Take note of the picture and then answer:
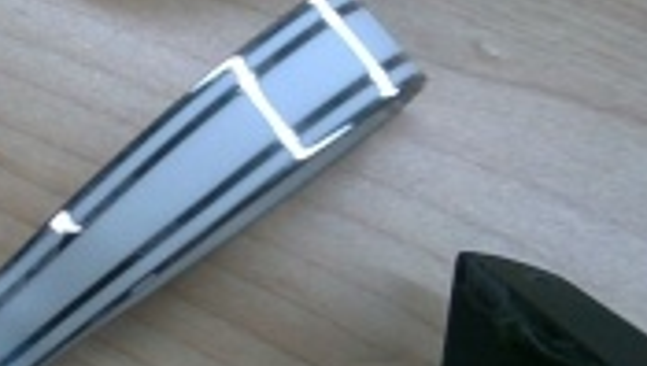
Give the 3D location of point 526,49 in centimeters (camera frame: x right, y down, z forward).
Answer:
(2.8, -1.9, 12.8)

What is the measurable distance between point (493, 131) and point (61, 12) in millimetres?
68

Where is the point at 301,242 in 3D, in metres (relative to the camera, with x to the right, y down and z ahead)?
(-0.004, 0.009, 0.122)

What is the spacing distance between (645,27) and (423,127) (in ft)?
0.109

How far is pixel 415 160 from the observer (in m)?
0.125

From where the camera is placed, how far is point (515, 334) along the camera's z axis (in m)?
0.083

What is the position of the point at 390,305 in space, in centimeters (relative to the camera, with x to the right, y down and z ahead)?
(0.9, 1.8, 12.2)

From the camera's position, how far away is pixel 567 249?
0.408 ft

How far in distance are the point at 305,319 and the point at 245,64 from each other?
0.129ft

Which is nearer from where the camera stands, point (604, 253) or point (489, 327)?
point (489, 327)

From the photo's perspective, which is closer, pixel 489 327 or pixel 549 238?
pixel 489 327

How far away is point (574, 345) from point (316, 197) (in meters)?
0.053

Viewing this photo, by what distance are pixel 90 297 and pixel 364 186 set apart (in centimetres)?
4.4

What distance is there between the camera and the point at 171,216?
0.338 feet

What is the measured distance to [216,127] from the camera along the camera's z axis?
103mm

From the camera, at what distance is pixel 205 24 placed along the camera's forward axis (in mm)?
125

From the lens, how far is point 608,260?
12.5cm

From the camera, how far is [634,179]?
12.6cm

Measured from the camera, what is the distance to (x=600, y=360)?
0.243 ft

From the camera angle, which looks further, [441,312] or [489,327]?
[441,312]

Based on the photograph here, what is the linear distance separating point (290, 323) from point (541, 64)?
52mm
